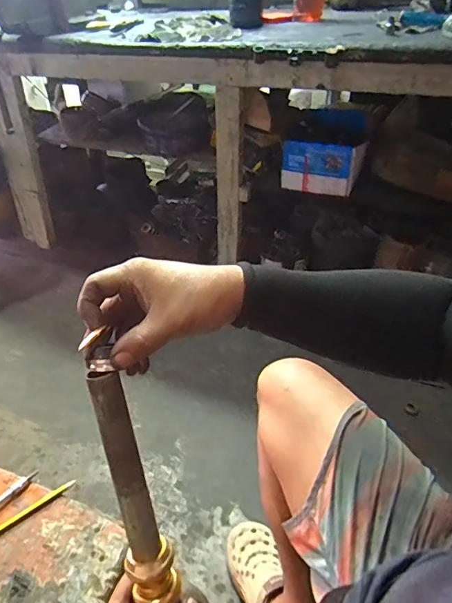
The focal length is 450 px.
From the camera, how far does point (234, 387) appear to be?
129.6 centimetres

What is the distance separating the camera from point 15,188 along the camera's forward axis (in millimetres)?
1554

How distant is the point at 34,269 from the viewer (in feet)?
5.718

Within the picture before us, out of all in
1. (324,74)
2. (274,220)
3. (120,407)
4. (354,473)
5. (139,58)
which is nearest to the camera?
(120,407)

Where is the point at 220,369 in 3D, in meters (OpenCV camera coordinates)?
(-0.020, 0.189, 1.311)

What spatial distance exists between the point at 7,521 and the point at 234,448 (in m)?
0.718

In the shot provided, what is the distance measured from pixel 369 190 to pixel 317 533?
896mm

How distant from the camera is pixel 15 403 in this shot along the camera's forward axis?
1.292 metres

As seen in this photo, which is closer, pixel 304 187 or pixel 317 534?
pixel 317 534

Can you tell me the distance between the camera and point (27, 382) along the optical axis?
1.333 metres

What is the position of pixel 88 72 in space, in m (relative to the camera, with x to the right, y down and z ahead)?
(-0.419, -0.694, 1.260)

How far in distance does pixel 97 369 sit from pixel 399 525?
413mm

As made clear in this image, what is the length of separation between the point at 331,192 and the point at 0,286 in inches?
50.38

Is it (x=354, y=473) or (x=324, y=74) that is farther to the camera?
(x=324, y=74)

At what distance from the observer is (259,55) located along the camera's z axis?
3.313ft

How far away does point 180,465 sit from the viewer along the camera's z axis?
44.16 inches

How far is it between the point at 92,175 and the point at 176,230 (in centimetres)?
53.5

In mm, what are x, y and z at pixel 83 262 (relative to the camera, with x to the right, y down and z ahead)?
(-578, -158, 1758)

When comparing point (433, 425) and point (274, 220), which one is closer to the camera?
point (433, 425)

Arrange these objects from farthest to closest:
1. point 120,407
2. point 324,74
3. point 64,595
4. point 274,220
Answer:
1. point 274,220
2. point 324,74
3. point 64,595
4. point 120,407

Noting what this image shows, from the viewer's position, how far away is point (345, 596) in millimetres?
552

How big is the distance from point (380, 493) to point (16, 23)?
1346 mm

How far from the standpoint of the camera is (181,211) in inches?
60.24
